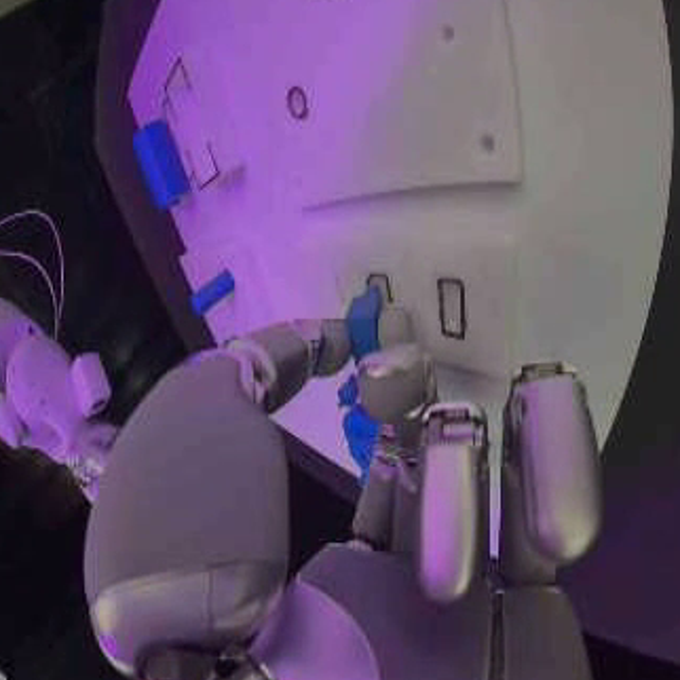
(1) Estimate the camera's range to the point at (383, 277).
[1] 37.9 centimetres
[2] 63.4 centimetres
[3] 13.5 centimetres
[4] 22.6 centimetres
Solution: 3
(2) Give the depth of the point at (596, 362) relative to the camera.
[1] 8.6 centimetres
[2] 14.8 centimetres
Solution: 1
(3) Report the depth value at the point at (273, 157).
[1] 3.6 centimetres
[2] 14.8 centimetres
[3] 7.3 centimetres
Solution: 2
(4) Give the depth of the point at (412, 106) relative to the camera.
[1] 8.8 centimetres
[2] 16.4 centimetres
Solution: 1
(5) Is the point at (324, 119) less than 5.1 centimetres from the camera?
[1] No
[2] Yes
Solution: 1
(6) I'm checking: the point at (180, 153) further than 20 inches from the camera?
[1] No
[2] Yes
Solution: 1
